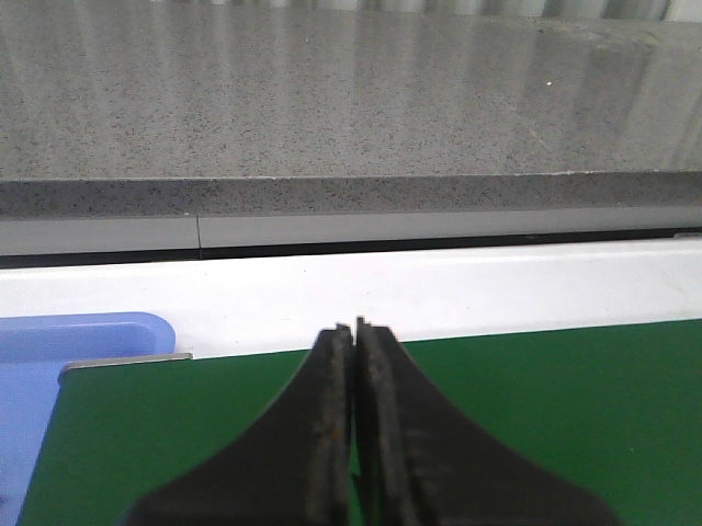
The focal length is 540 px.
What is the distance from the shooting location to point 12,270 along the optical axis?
1.680ft

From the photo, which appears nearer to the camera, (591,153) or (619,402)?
(619,402)

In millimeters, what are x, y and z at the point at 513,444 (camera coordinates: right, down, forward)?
(95, 121, 319)

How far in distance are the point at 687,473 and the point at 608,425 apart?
0.154ft

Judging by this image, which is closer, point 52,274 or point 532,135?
point 52,274

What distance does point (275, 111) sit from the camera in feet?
2.028

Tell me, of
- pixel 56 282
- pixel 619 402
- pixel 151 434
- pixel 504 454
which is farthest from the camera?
pixel 56 282

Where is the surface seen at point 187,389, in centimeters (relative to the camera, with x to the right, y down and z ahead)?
(-10.2, 9.3, 33.3)

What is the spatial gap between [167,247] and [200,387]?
24.2cm

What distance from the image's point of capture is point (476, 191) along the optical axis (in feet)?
1.777

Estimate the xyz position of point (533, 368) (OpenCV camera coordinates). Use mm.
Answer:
(123, 88, 366)

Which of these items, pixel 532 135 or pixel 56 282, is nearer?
pixel 56 282

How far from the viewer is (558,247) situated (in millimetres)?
601

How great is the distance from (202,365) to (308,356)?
267mm

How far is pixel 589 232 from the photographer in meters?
0.625

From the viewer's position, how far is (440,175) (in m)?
0.524

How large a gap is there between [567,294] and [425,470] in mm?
516

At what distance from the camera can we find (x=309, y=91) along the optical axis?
2.212 ft

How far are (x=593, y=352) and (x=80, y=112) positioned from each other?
54.3 centimetres

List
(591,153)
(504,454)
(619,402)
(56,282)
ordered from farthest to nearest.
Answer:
1. (591,153)
2. (56,282)
3. (619,402)
4. (504,454)

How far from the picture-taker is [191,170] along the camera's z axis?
19.52 inches

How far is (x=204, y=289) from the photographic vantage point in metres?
0.508

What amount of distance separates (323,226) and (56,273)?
0.844 feet
